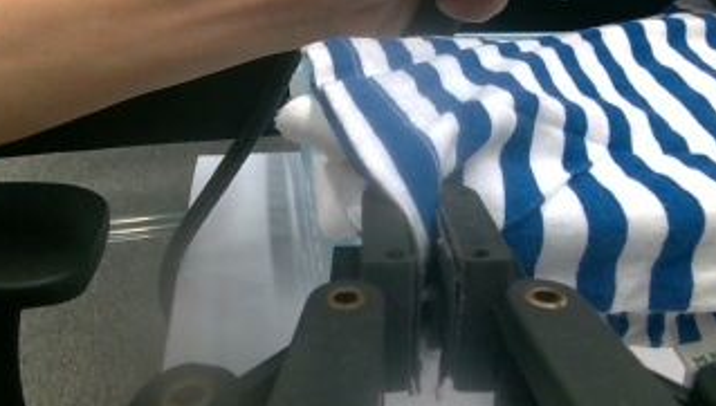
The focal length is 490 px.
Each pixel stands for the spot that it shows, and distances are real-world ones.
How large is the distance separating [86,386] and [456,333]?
3.698 ft

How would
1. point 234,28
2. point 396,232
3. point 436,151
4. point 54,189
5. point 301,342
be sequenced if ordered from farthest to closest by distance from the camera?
1. point 54,189
2. point 234,28
3. point 436,151
4. point 396,232
5. point 301,342

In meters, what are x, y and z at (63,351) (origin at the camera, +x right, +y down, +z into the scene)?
(-0.622, 0.314, 1.054)

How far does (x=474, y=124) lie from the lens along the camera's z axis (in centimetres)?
13.0

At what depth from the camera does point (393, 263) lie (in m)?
0.078

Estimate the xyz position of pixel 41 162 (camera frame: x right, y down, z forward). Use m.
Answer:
(-0.990, -0.127, 1.544)

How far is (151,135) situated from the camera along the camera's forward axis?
4.645 ft

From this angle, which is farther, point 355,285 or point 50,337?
point 50,337

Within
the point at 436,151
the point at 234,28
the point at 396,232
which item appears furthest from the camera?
the point at 234,28

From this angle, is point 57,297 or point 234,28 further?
point 57,297

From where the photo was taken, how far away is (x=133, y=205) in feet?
4.636

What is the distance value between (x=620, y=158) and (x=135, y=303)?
1195 mm

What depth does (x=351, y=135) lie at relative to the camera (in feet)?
0.365

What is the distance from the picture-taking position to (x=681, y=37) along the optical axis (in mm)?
182

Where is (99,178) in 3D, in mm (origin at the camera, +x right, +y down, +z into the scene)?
(-785, -76, 1502)

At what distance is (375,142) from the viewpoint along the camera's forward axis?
111mm

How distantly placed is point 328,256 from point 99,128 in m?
1.292

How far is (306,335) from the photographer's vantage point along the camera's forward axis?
0.063m

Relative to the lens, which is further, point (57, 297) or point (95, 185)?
point (95, 185)

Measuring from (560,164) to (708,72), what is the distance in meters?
0.088

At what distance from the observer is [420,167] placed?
0.351 ft

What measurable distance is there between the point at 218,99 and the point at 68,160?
590mm

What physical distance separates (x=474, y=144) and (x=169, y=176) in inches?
59.86
